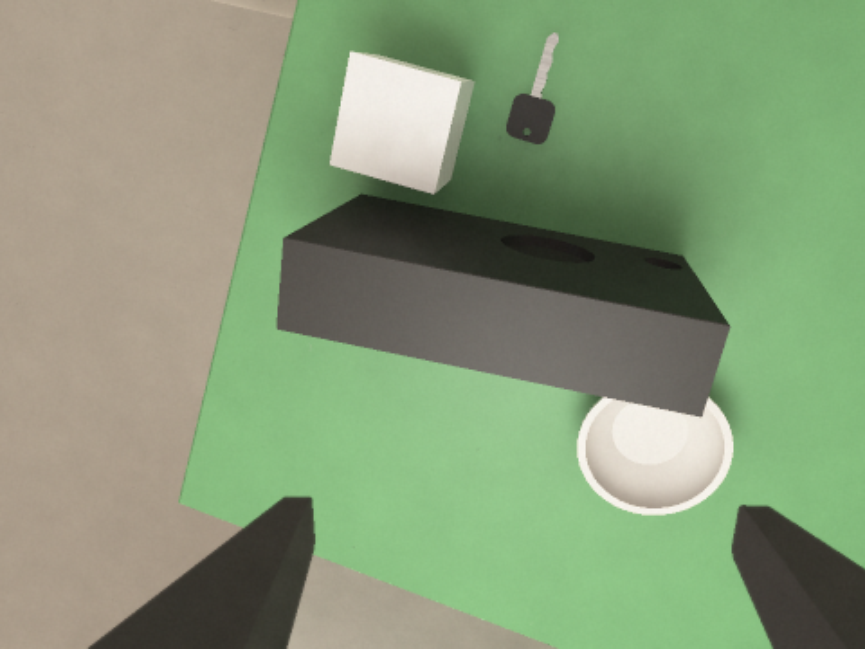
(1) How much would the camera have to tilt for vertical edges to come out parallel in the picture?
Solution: About 68°.
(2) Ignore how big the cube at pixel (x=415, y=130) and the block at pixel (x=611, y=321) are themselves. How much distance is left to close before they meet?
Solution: About 17 mm.
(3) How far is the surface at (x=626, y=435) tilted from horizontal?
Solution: About 0°.
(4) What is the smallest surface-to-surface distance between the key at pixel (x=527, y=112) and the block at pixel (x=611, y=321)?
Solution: About 43 mm.
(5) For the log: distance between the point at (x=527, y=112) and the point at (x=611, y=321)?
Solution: About 140 mm.
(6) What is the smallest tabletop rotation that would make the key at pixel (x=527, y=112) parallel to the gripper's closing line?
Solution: About 76°.
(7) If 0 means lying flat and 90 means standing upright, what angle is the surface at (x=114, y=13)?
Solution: About 0°.
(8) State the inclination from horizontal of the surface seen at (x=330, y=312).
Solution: About 0°.
